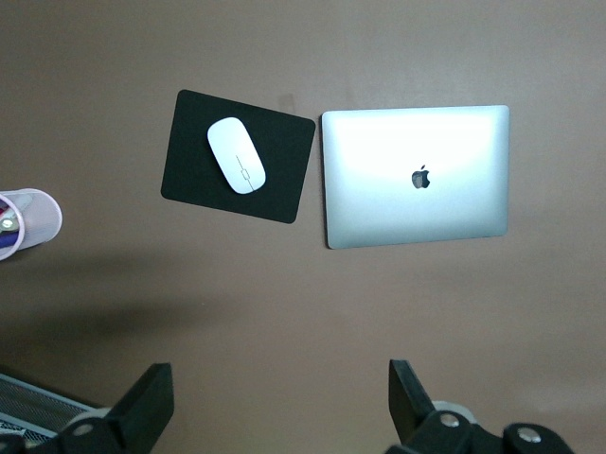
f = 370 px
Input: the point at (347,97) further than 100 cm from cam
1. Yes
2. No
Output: 2
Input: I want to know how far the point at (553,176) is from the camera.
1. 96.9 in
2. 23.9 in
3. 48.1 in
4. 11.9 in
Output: 2
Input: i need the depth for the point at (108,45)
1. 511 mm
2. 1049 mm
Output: 1
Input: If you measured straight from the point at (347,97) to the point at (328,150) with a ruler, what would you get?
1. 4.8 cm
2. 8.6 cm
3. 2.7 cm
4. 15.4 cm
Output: 2
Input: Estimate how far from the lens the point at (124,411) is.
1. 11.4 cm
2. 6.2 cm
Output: 1
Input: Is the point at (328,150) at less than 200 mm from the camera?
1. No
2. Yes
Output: 1
